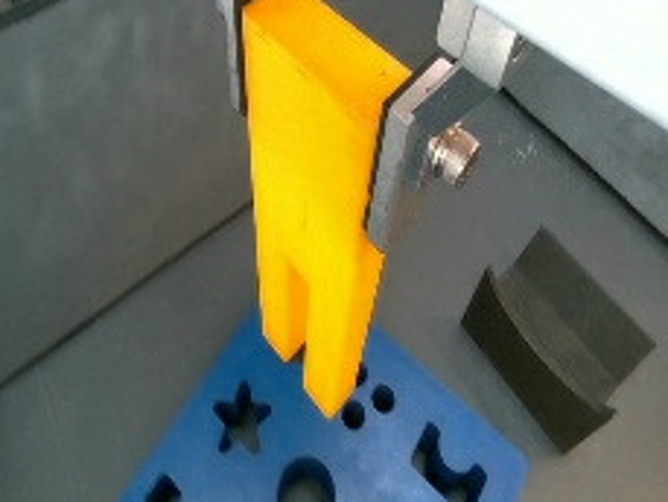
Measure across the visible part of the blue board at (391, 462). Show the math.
True span ≈ 28.3 cm
Edges: (147, 462), (523, 462)
Span in the image = 523 - 147 = 376 px
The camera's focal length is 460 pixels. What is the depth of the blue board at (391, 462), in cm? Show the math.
Depth = focal length × true span / span in the image = 460 × 28.3 / 376 = 34.6 cm
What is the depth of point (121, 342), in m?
0.441
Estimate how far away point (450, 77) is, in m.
0.100
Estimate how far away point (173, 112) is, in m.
0.458
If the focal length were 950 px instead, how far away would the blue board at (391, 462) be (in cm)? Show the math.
Depth = focal length × true span / span in the image = 950 × 28.3 / 376 = 71.5 cm
